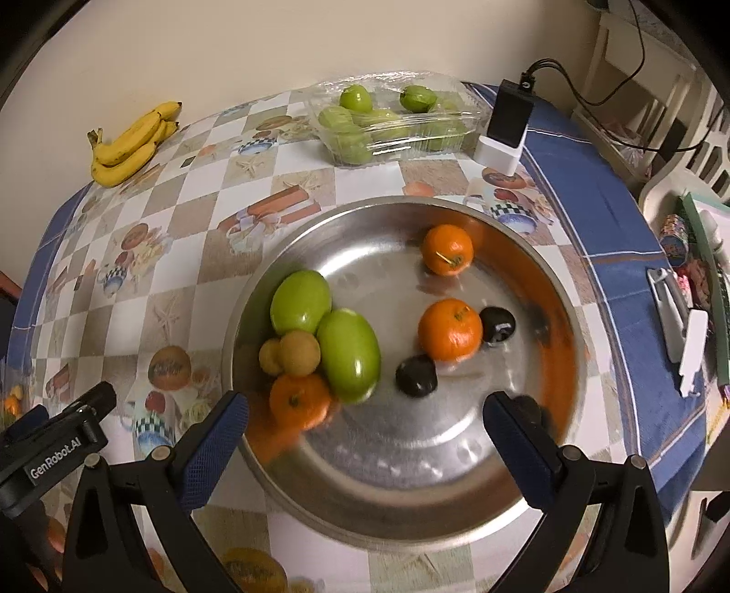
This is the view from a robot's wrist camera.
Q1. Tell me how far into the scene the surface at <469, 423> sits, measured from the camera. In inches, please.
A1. approx. 6.5 in

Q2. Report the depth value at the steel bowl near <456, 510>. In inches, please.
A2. approx. 5.1 in

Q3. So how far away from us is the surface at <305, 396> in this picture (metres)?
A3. approx. 0.153 m

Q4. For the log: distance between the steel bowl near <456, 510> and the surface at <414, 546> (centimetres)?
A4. approx. 3.5 cm

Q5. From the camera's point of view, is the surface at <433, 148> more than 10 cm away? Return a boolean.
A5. true

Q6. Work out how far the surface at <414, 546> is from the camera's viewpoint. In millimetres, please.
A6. approx. 111 mm

